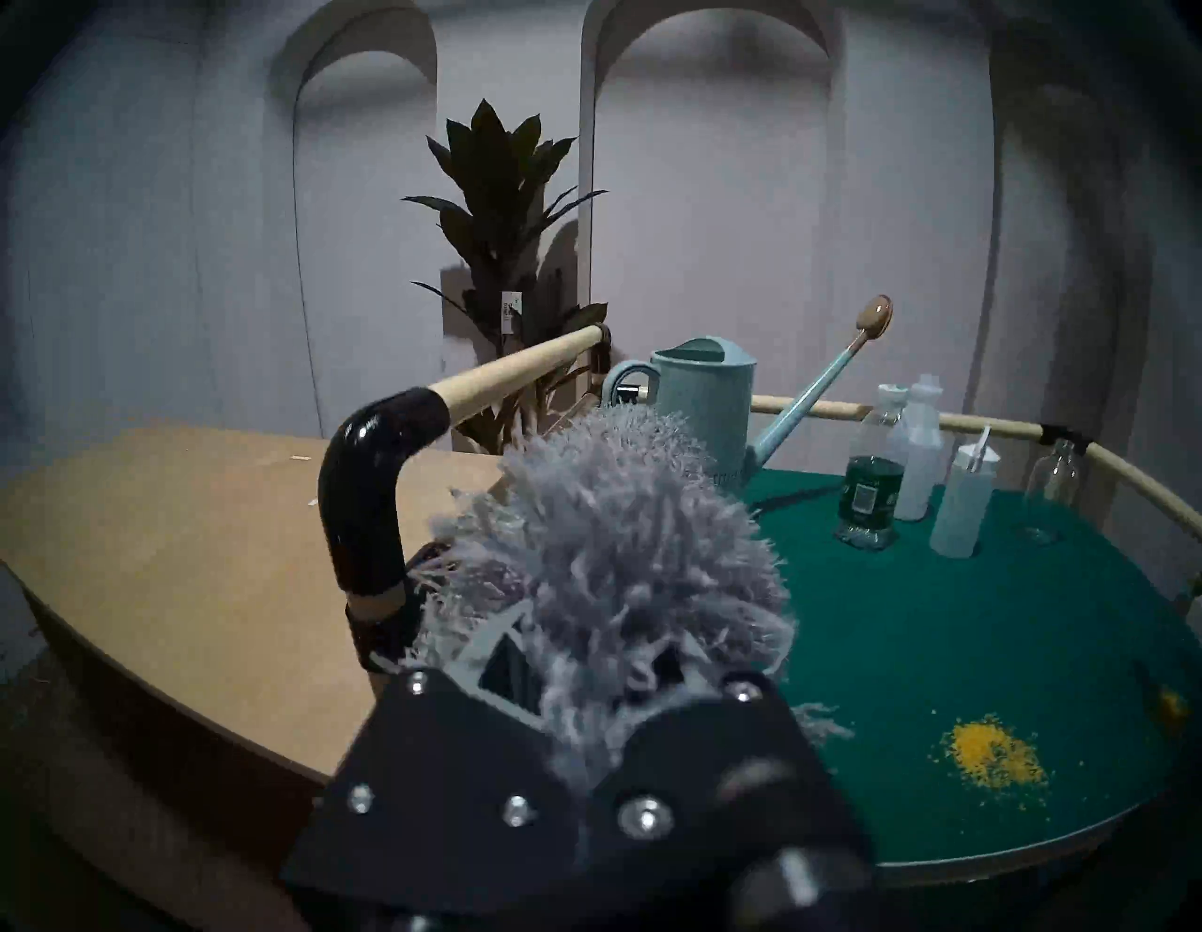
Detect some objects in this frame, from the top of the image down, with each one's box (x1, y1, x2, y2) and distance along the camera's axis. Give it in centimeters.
green potted plant: [404, 100, 607, 453]; 113.8 cm
light blue watering can: [601, 295, 893, 491]; 43.7 cm
wooden rail: [429, 325, 605, 426]; 27.6 cm
white spray bottle: [894, 374, 945, 521]; 52.8 cm
clear glass bottle: [835, 385, 908, 550]; 46.9 cm

